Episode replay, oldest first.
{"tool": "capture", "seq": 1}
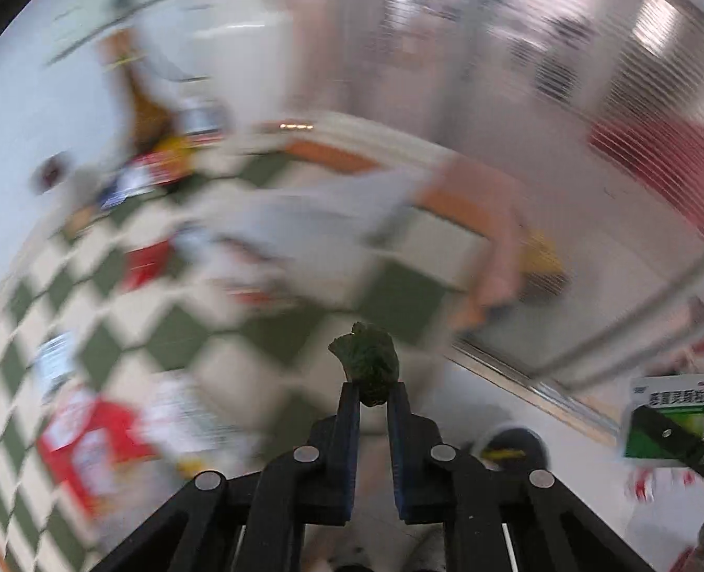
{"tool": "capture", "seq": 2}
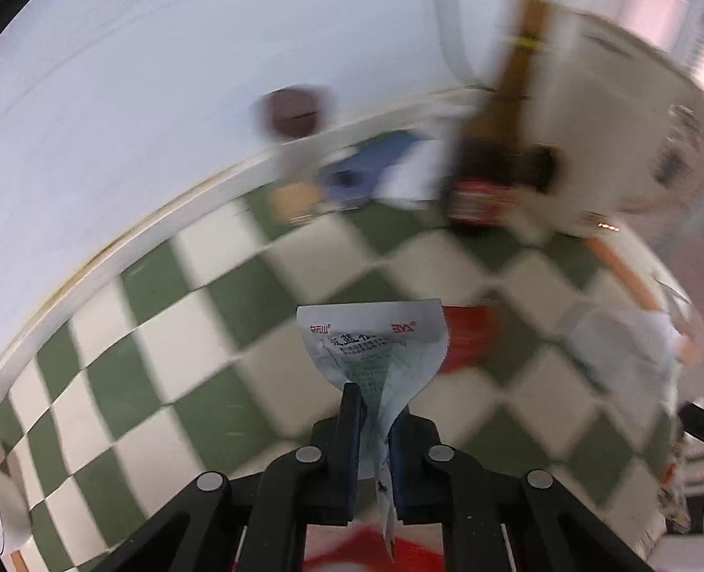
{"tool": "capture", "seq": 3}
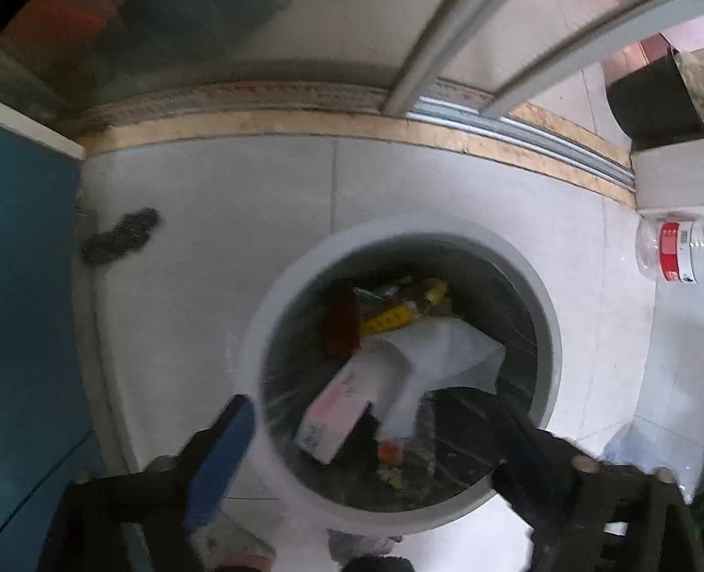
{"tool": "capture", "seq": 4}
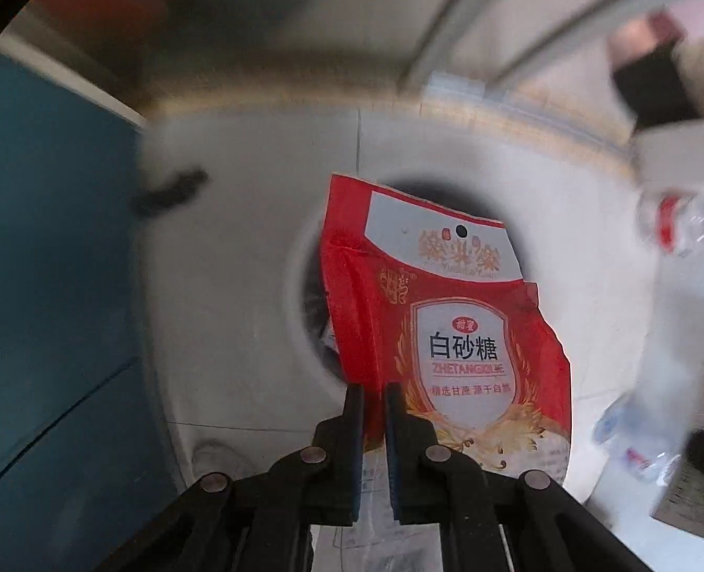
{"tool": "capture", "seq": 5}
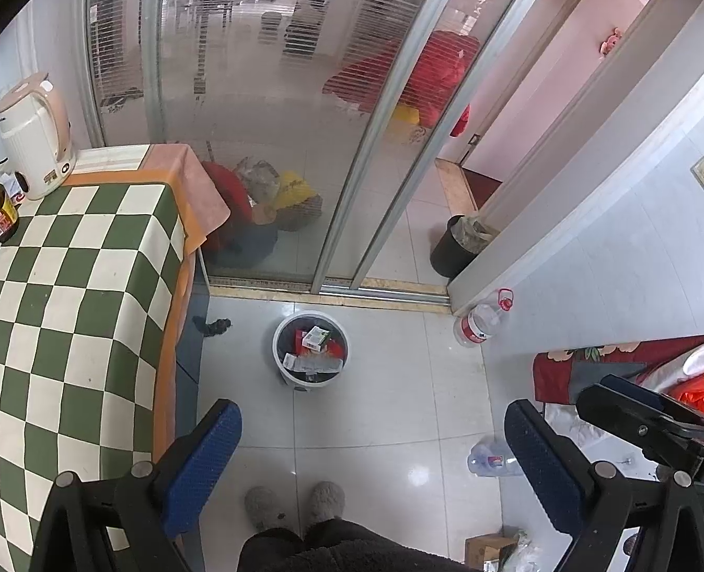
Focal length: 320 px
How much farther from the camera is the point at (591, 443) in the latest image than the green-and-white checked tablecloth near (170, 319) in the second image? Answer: 43.8 cm.
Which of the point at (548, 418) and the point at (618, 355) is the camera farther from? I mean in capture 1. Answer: The point at (548, 418).
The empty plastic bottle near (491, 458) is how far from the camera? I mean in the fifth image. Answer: Around 103.4 cm.
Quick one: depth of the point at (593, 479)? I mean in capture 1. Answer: Around 80.5 cm.
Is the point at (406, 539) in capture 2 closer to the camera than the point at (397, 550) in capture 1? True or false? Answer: True.
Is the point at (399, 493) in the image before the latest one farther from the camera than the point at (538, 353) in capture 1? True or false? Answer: False.
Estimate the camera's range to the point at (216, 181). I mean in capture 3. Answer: Around 45.3 cm.
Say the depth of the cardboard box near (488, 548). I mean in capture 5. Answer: Around 85.4 cm.
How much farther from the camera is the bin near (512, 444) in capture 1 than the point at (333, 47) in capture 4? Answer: 36.8 cm.
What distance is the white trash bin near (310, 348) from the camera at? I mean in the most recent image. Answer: Around 99.4 cm.
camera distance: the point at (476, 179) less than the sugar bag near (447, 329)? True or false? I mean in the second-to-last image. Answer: False.
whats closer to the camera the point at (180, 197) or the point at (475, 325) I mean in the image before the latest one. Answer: The point at (475, 325).
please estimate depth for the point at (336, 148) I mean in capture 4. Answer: Around 52.8 cm.
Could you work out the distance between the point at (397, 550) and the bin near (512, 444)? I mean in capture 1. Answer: Around 49.3 cm.
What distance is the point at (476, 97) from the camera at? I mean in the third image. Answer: Around 45.5 cm.
